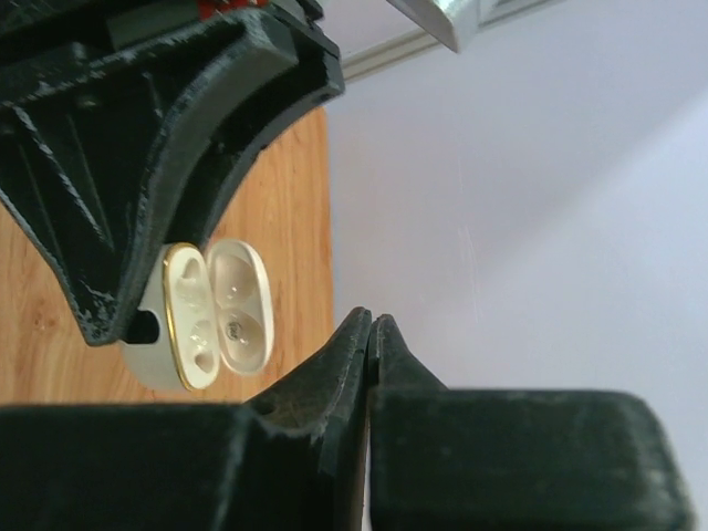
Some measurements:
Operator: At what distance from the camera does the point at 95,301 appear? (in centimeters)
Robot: I'd estimate 16.4 centimeters.
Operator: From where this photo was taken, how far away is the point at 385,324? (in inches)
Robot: I'd estimate 5.1 inches.
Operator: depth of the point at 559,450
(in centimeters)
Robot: The camera is 3.1 centimeters from the point at 559,450.
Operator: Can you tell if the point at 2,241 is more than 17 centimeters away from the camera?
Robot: yes
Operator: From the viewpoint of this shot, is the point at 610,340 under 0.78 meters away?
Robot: yes
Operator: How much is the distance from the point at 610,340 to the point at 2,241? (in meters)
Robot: It's about 0.634 meters.
